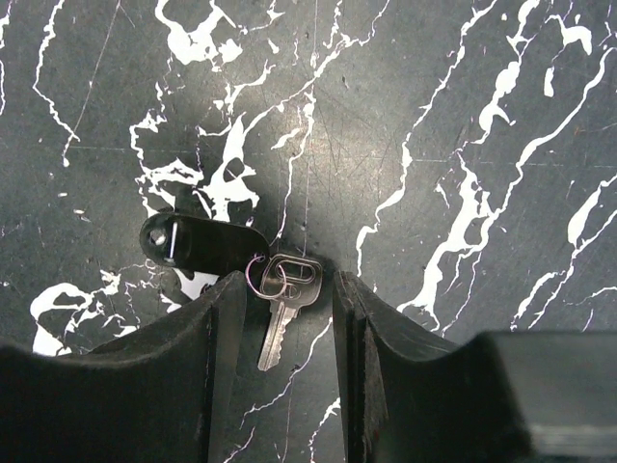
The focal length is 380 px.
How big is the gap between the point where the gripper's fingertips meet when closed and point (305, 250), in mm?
13

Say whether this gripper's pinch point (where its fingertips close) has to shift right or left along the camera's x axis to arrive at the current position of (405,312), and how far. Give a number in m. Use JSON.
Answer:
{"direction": "right", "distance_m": 0.051}

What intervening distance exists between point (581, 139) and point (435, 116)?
71 mm

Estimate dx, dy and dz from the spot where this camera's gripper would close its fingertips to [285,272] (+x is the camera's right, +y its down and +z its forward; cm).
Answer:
(-0.1, -0.2, 0.6)

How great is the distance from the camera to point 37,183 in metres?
0.132

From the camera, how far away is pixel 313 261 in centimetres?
15.6

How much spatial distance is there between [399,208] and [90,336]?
134mm

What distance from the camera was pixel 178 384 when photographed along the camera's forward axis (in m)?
0.069

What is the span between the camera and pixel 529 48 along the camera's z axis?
150 millimetres

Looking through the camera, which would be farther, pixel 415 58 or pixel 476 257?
pixel 476 257

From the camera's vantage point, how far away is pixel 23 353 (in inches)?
1.39

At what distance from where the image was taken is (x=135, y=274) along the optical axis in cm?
14.5

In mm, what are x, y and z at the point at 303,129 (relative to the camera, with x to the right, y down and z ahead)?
(-2, -40, 143)

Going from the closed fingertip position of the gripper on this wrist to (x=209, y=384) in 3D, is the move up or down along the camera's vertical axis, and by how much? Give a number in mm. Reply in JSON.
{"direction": "down", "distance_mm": 20}

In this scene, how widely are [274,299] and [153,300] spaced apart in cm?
4.8

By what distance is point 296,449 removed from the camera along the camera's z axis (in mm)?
177

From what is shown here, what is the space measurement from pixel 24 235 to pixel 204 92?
0.083m

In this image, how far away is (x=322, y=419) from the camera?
0.576 feet

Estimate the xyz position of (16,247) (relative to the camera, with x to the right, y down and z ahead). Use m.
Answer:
(-0.106, 0.004, 0.136)

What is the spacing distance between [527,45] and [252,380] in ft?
0.588

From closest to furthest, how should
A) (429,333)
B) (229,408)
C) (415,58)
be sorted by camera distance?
1. (429,333)
2. (415,58)
3. (229,408)

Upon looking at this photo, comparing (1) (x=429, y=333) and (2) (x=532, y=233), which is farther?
(2) (x=532, y=233)

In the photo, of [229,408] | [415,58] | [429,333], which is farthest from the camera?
[229,408]

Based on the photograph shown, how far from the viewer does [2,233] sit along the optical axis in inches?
5.27

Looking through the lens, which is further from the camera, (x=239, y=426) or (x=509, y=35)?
(x=239, y=426)

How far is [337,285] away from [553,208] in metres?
0.109

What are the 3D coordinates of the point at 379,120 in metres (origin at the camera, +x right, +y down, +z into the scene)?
(0.027, -0.045, 0.147)
